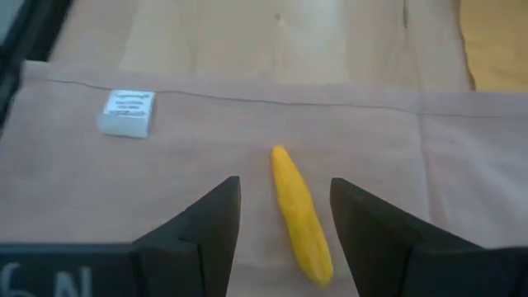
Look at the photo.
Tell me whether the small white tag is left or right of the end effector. left
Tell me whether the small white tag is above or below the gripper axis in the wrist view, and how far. 2.1cm up
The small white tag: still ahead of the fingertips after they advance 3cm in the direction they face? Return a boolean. true
